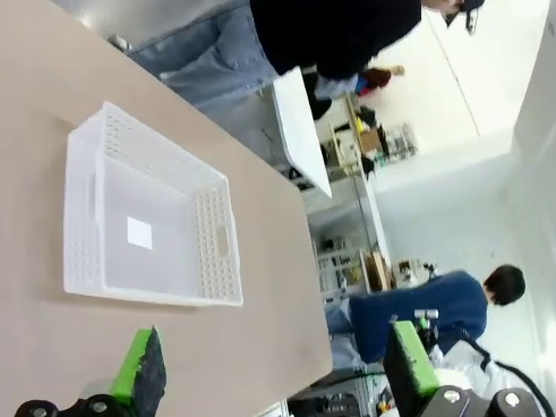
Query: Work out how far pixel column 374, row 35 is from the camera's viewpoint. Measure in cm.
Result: 106.8 cm
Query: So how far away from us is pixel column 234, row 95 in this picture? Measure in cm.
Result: 128.5 cm
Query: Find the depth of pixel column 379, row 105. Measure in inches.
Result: 179.0 in
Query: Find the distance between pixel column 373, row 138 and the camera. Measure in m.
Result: 4.698 m
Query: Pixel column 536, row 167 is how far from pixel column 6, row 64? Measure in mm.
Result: 4612 mm
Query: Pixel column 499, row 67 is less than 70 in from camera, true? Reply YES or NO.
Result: NO
